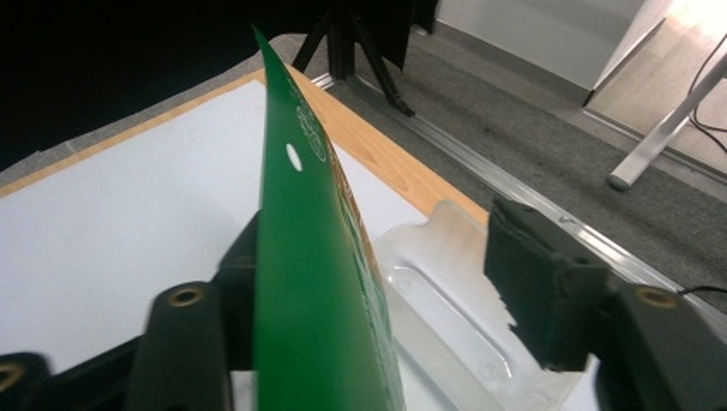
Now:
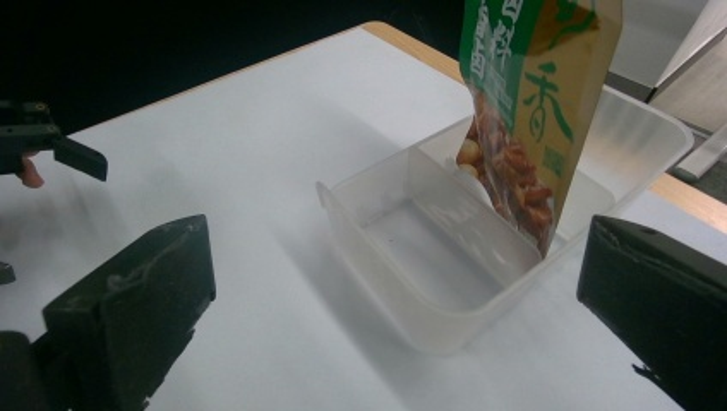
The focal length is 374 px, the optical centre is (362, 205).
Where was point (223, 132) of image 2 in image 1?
[58, 254]
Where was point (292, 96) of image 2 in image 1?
[156, 191]
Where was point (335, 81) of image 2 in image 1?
[213, 164]
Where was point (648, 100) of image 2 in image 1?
[586, 103]
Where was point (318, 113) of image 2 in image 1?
[184, 219]
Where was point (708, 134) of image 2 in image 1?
[641, 137]
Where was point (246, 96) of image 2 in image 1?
[96, 192]
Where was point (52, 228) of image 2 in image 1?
out of view
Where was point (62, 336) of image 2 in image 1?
on the gripper
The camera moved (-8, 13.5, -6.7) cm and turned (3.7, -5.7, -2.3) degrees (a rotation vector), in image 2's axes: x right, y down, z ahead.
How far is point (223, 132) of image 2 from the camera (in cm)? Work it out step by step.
Same point in image 1: (58, 254)
Lens distortion: small
Corrected for the turn = (58, 254) rotated by (-3.7, 5.7, 2.3) degrees = (111, 264)
Shift in y = 264 − 132 = 132 px
Pixels from centre = 264 − 205 = 59 px
Depth = (focal length × move down − pixels from centre × move ahead) ÷ shift = (374 × 13.5 − 59 × (-6.7)) ÷ 132 = (5049 − (-395.3)) ÷ 132 = 5444.3 ÷ 132 = 41.2 cm
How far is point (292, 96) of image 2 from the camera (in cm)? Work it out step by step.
Same point in image 1: (156, 191)
Lens distortion: small
Corrected for the turn = (156, 191) rotated by (-3.7, 5.7, 2.3) degrees = (202, 208)
Shift in y = 208 − 96 = 112 px
Pixels from centre = 208 − 205 = 3 px
Depth = (focal length × move down − pixels from centre × move ahead) ÷ shift = (374 × 13.5 − 3 × (-6.7)) ÷ 112 = (5049 − (-20.1)) ÷ 112 = 5069.1 ÷ 112 = 45.3 cm
